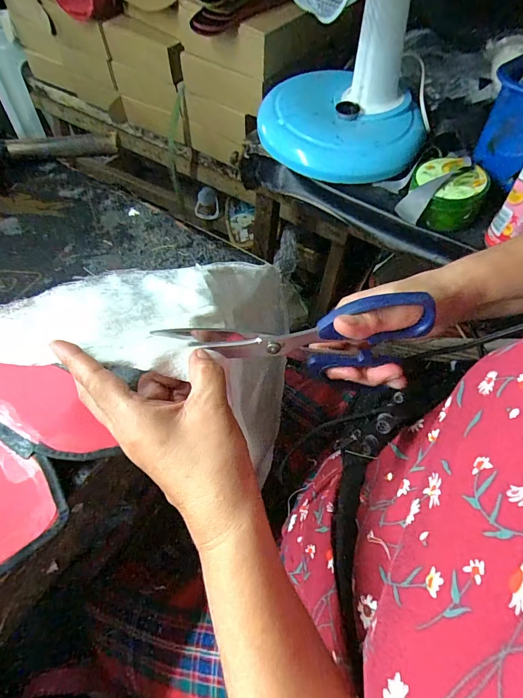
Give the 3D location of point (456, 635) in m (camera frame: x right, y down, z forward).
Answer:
(0.078, 0.114, 0.153)

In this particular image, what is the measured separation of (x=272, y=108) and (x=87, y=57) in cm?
72.1

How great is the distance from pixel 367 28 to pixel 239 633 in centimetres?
73.6

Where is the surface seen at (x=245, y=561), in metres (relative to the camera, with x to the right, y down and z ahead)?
(-0.008, 0.109, 0.198)

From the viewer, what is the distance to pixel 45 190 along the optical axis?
19.39 inches

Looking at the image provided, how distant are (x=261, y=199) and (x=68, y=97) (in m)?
0.913

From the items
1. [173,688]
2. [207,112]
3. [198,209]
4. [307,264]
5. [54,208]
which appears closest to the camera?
[173,688]

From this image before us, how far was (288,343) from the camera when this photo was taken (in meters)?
0.269

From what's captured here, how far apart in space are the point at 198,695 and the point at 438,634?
30.9 cm

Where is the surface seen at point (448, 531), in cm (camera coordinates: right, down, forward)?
(9.2, 8.9, 18.9)

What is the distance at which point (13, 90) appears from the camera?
1.285m

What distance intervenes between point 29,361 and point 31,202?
324 millimetres

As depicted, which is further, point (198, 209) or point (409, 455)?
point (198, 209)

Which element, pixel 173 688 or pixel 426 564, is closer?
pixel 426 564

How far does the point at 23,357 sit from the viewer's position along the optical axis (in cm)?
24.9

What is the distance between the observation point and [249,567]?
19.8cm

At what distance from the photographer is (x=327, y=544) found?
0.313 m

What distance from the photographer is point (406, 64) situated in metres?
0.673

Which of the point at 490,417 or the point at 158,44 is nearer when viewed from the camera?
the point at 490,417

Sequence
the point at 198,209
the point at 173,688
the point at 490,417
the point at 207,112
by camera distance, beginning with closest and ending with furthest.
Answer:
the point at 490,417, the point at 173,688, the point at 207,112, the point at 198,209

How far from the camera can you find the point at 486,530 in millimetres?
172

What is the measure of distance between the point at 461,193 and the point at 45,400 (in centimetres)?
56.2

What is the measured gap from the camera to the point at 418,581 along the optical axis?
18.4 cm
